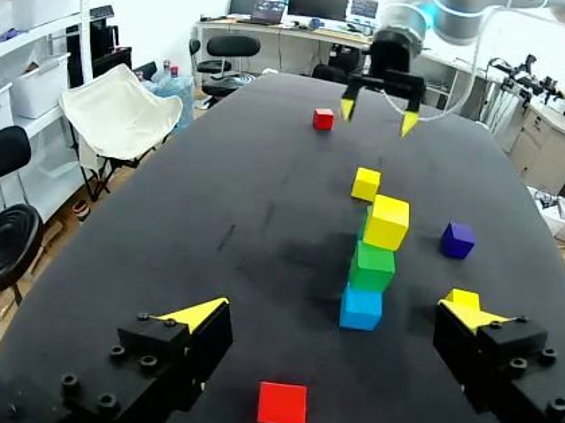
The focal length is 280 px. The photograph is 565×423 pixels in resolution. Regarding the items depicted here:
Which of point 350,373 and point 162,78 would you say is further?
point 162,78

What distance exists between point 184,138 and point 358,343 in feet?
1.321

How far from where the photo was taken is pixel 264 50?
2.670 metres

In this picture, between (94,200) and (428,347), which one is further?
(94,200)

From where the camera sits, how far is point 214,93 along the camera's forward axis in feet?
4.568

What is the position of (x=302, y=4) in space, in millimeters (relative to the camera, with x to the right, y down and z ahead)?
(108, -2178, 2413)

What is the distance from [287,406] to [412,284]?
183 mm

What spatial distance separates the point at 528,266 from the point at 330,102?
1.764ft

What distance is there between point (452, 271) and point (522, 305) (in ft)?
0.356

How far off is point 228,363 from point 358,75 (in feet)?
1.502

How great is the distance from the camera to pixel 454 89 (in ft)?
7.318

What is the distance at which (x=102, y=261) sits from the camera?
0.859ft

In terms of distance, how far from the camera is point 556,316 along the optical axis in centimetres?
21.3

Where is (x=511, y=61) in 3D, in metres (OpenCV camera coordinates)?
(2.315, -1.595, 1.907)

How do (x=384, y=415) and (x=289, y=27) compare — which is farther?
(x=289, y=27)

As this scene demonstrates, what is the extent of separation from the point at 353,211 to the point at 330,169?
0.298 ft

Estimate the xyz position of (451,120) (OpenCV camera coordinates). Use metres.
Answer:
(0.456, -0.254, 0.649)

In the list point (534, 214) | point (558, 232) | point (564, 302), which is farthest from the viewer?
point (558, 232)

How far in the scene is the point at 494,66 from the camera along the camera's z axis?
67.88 inches

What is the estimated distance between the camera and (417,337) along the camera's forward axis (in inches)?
8.72

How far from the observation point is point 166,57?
2.162 metres

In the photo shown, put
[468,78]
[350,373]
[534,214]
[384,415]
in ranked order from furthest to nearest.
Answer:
[468,78] → [534,214] → [350,373] → [384,415]

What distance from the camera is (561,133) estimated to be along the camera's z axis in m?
1.133
